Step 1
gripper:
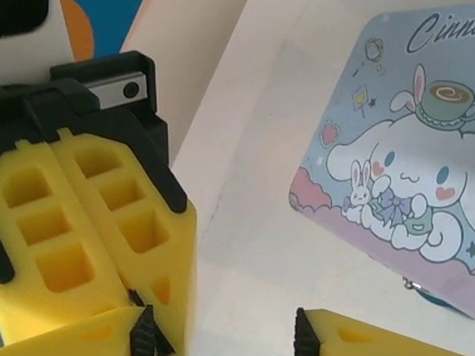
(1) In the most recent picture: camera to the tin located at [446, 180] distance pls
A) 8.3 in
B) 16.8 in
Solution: A
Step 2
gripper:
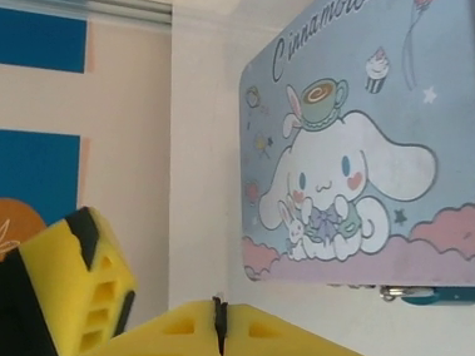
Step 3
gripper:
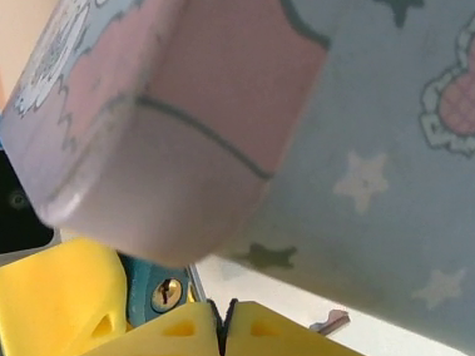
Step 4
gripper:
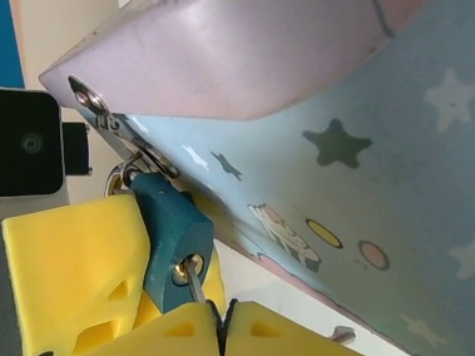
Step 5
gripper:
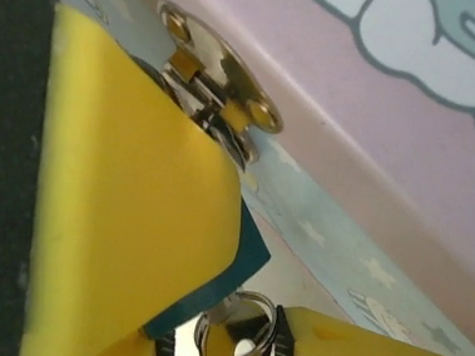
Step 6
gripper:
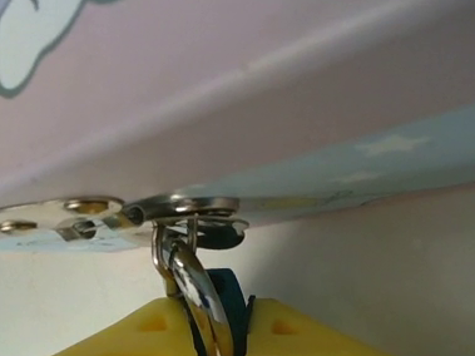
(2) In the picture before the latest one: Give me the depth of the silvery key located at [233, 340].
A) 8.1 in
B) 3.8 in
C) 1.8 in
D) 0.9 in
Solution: B
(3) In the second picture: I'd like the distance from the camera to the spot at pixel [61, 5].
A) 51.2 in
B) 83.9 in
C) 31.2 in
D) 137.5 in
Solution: C
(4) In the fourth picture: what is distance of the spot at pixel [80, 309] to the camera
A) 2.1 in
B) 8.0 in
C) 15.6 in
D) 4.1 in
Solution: D
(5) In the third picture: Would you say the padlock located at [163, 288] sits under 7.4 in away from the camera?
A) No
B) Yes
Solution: B
